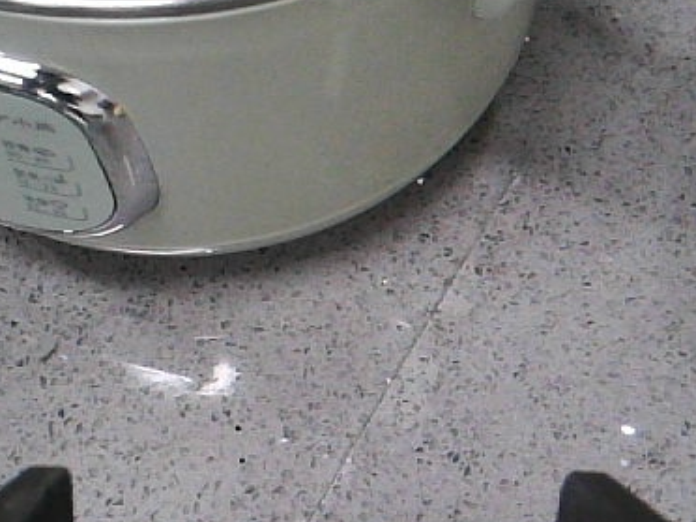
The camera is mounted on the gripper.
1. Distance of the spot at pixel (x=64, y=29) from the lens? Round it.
The distance between the lens and the spot at pixel (x=64, y=29) is 8 in.
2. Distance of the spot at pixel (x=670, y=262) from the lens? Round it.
The distance between the lens and the spot at pixel (x=670, y=262) is 13 in.
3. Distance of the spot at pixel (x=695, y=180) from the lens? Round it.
The distance between the lens and the spot at pixel (x=695, y=180) is 14 in.
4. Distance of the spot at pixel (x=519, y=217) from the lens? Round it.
The distance between the lens and the spot at pixel (x=519, y=217) is 13 in.
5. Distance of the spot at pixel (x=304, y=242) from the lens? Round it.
The distance between the lens and the spot at pixel (x=304, y=242) is 13 in.
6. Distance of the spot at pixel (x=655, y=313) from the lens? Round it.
The distance between the lens and the spot at pixel (x=655, y=313) is 13 in.
